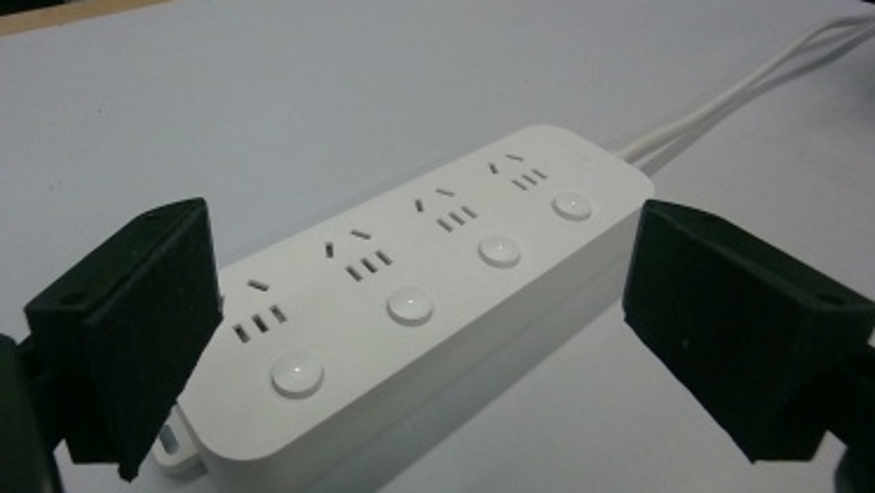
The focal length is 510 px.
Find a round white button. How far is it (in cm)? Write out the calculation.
Position in the image: (299, 372)
Edge pixels: (279, 392), (314, 357)
Apparent size = √((314 - 279)² + (392 - 357)²) = 49 px
Actual size ≈ 1.4 cm
Depth = focal length · actual size / apparent size = 510 · 1.4 / 49 = 14.6 cm
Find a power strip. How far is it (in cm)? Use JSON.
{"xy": [374, 304], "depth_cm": 16.5}
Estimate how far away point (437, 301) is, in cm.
16.7
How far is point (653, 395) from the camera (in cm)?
18.1
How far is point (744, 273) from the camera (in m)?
0.07
